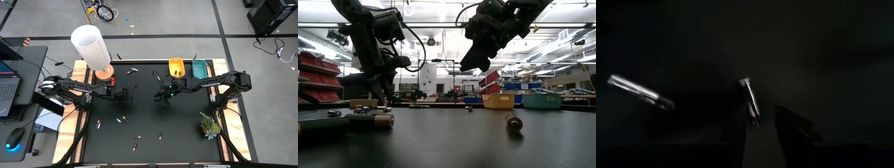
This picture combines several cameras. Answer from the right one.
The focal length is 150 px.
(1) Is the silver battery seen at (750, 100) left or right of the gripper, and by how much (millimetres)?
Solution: left: 7 millimetres
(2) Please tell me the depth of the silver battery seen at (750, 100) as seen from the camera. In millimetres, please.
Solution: around 130 millimetres
